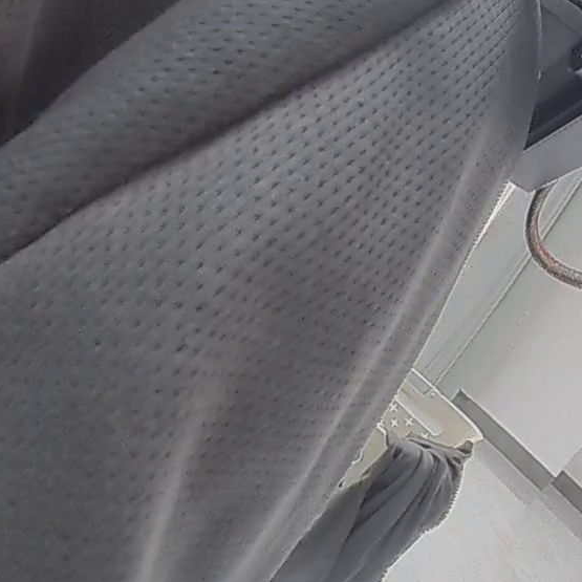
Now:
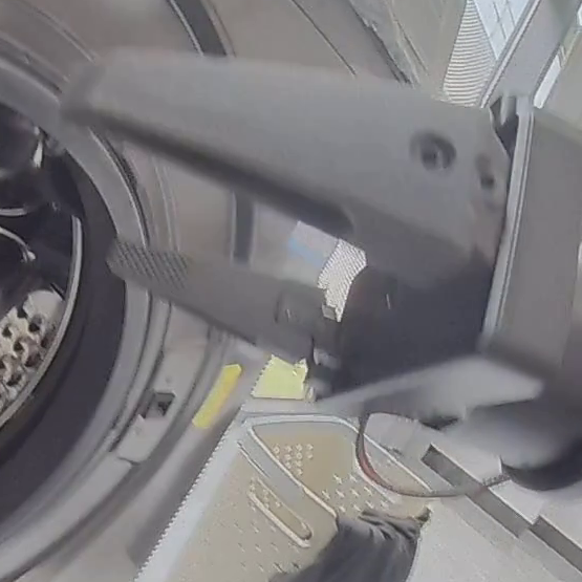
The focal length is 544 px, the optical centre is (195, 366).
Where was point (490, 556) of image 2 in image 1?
[513, 505]
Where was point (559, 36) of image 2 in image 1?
out of view
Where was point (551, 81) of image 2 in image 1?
out of view
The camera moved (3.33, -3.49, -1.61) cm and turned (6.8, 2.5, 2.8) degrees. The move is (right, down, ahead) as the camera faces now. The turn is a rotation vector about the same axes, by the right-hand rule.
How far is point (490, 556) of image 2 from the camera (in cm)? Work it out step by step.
Same point in image 1: (513, 505)
Lens distortion: too large to triangulate
Depth ≈ 178.7 cm
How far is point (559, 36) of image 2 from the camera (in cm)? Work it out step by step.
Same point in image 1: out of view, so can't triangulate
Depth ≈ 165.9 cm
